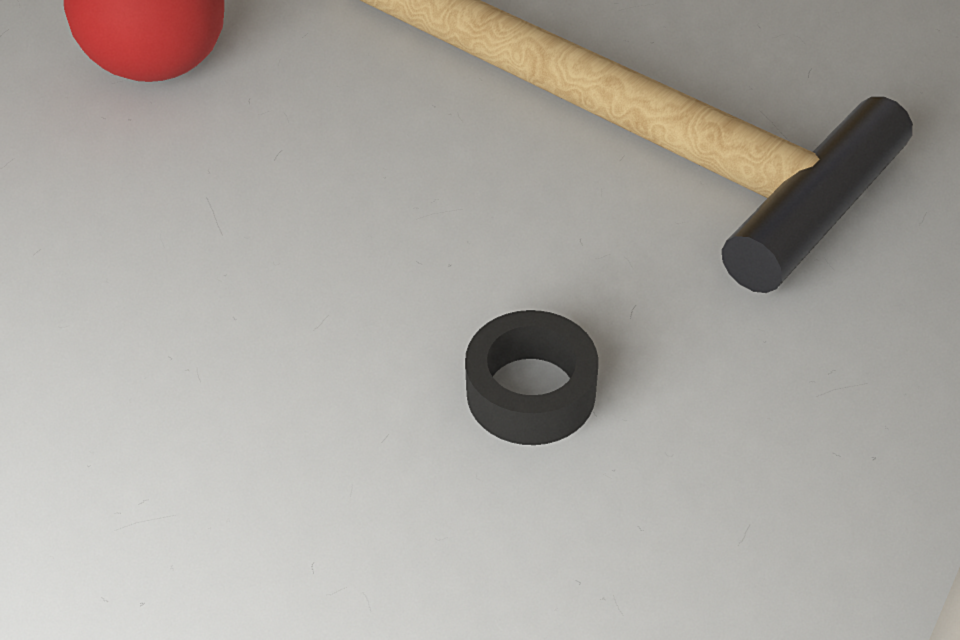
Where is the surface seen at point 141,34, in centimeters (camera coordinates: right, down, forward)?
(-15.0, -12.7, 51.7)

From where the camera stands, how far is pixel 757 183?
0.485 m

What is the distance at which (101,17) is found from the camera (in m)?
0.514

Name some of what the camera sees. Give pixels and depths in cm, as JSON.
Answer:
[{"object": "hammer", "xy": [690, 132], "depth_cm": 49.6}]

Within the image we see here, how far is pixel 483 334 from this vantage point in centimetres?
42.5

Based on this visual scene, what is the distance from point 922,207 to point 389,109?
0.240 metres

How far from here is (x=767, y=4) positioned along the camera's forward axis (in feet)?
1.945

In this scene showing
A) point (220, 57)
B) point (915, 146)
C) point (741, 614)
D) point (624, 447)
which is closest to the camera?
point (741, 614)

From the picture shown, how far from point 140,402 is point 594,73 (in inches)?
9.52

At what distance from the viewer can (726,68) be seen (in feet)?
1.832

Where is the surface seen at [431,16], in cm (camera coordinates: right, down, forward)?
(-2.3, -14.6, 56.1)

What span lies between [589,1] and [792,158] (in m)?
0.171

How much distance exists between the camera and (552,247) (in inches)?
18.93

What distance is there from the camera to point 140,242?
1.600 ft

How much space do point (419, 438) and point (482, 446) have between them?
2.3 centimetres

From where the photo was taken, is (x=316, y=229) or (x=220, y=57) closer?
(x=316, y=229)

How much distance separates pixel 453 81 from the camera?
0.556 m

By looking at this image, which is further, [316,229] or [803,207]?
[316,229]
